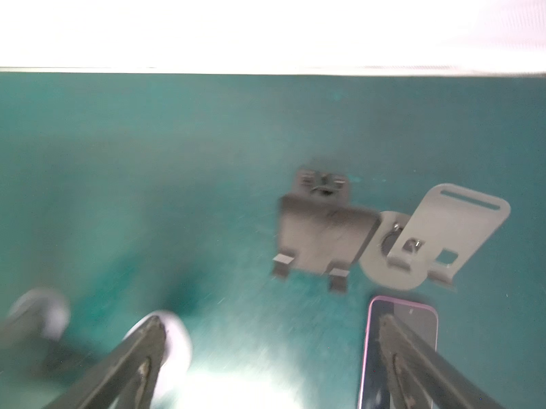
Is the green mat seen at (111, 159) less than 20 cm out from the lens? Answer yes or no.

No

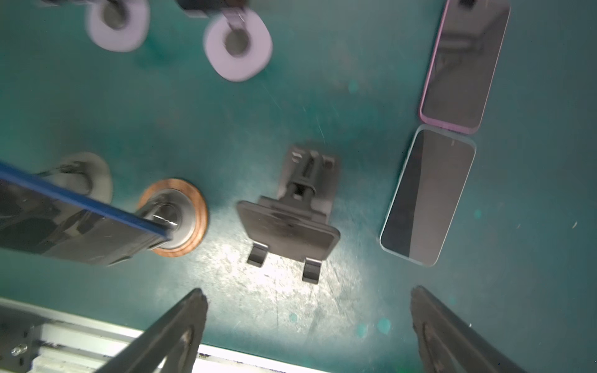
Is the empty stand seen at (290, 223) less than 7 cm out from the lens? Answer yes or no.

No

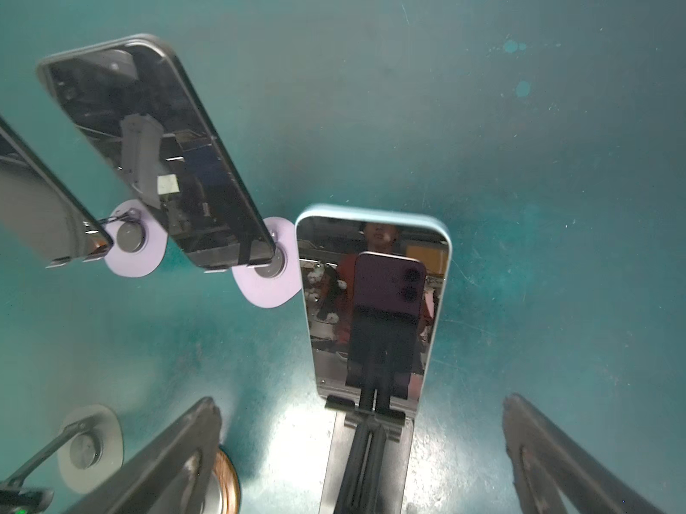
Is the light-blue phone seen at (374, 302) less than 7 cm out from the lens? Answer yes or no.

No

